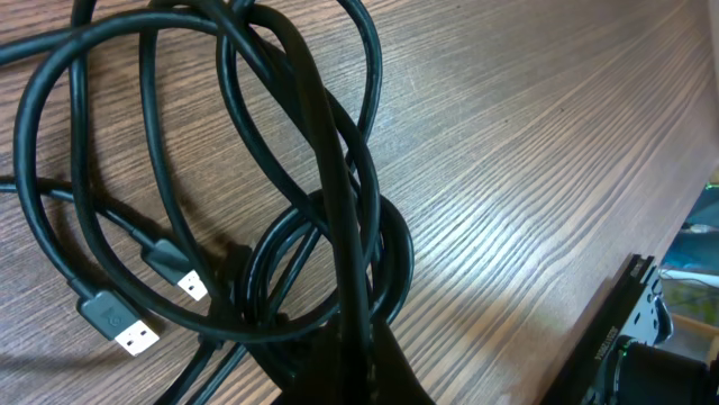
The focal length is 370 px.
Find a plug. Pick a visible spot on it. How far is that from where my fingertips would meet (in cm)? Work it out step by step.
Where the fingertips would meet: at (356, 332), depth: about 9.5 cm
Plug: at (106, 309), depth: about 13.9 cm
Ahead = object depth - fingertip depth = 13.9 - 9.5 = 4.4 cm
Right of the fingertips: about -9.7 cm
Down from the fingertips: about 0.7 cm
Straight-line distance = sqrt(ahead^2 + right^2 + down^2) = sqrt(4.4^2 + (-9.7)^2 + 0.7^2) = 10.7 cm
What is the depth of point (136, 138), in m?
0.151
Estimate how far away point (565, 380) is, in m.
0.336
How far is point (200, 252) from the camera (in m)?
0.154
